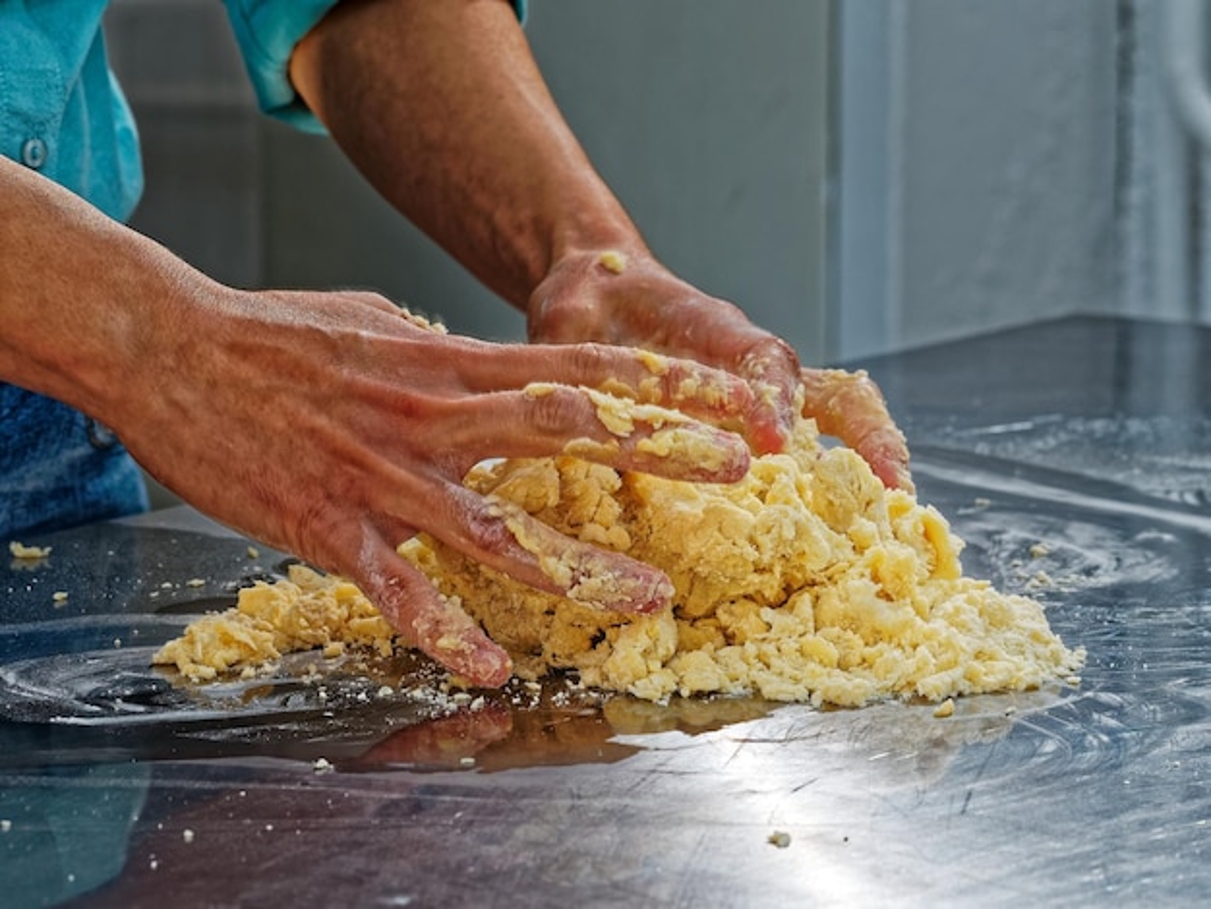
<question>Estimate the distance from the camera to the crumbly yellow dough seen at 730,575. Report lengths in meters.</question>
<answer>0.764 m from the camera.</answer>
<question>Length of the crumbly yellow dough seen at 730,575 (longest side), in meters?</question>
<answer>0.250 m end to end.</answer>
